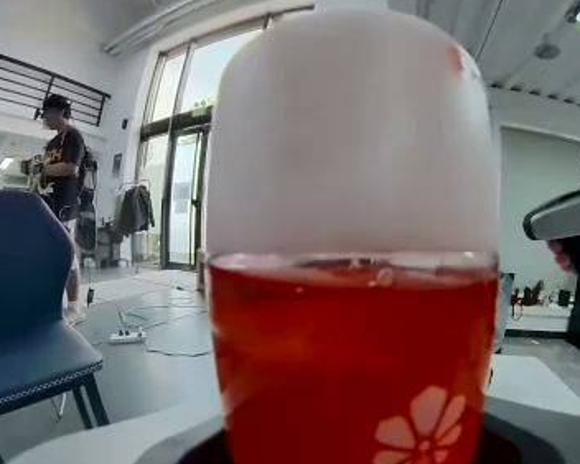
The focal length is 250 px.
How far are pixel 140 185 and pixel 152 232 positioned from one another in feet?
2.835

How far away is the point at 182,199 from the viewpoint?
417.2 centimetres

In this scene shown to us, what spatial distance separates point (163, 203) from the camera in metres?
4.250

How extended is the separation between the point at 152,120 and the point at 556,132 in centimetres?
647.3

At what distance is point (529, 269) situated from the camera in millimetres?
2157

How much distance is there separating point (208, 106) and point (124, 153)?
183.4cm

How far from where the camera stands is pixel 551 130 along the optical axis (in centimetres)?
196.7

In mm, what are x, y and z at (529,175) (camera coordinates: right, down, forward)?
(2790, -825, 2159)

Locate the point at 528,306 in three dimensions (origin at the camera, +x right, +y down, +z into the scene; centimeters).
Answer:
(276.4, 79.6, 200.1)

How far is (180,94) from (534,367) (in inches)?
216.07

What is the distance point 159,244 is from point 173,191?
0.943 metres

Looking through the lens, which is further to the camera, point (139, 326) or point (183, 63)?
point (183, 63)

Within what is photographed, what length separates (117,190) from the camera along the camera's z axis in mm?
4320

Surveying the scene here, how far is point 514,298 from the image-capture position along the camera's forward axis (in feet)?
6.950

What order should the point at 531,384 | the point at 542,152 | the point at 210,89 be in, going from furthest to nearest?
the point at 210,89
the point at 542,152
the point at 531,384

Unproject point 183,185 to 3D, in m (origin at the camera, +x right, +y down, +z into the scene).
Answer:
(-1.767, -0.799, 4.172)

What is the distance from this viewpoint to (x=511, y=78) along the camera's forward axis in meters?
1.916

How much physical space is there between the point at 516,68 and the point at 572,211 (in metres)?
3.157

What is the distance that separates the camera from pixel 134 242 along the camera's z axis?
15.042 ft

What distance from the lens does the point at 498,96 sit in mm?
2197

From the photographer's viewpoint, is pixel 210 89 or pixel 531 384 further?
pixel 210 89

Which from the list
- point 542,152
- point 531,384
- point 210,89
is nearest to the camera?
point 531,384
